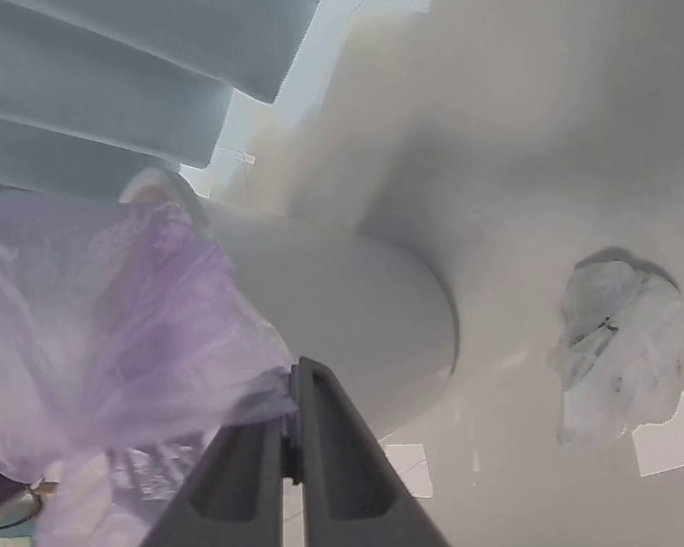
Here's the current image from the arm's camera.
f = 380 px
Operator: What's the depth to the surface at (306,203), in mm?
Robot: 447
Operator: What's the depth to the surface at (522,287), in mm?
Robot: 290
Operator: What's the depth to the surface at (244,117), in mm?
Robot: 541
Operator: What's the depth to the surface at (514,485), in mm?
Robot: 283
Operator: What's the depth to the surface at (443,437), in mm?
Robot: 333
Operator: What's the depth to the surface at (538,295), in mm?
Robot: 279
